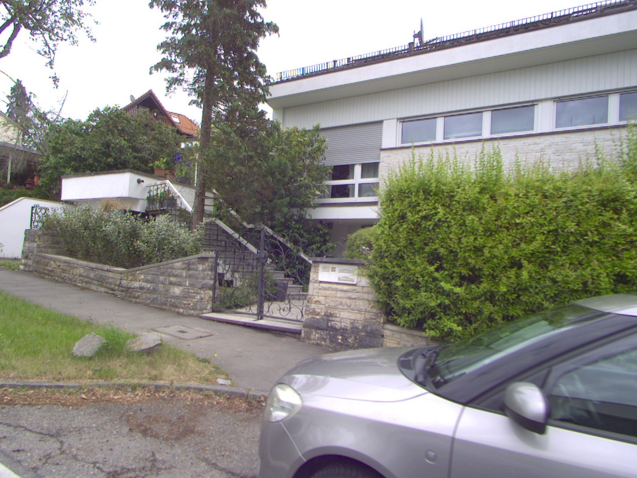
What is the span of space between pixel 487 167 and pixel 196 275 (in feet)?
17.1

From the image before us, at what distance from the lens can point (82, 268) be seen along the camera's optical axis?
9.43 m

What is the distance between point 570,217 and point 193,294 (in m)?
6.01

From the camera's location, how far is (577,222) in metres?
4.57

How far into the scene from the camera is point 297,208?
13176mm

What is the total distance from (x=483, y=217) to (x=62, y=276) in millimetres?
9335

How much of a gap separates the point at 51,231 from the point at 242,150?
19.9ft

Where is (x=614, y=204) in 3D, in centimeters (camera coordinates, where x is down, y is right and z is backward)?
(-33, 300, -446)

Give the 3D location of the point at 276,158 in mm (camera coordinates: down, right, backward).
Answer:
(-2045, -1118, -11134)

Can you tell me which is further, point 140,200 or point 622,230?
point 140,200

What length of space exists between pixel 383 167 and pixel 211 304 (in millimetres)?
6370

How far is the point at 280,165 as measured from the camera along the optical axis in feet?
32.1

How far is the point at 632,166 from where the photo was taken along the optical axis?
4.85 metres

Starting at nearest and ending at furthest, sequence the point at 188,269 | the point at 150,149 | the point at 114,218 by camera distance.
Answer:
the point at 188,269, the point at 114,218, the point at 150,149

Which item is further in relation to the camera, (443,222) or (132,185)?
(132,185)

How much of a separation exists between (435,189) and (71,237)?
952 cm

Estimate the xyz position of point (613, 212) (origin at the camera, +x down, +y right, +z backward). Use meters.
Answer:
(-0.25, 2.99, -4.45)

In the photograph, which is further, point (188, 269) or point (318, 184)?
point (318, 184)

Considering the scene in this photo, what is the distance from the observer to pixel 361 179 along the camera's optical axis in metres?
12.5

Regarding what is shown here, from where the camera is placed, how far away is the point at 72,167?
18510 millimetres

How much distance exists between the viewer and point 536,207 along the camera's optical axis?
484 cm

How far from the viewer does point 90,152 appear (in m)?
17.8

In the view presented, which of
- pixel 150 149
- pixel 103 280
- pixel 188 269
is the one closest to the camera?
pixel 188 269
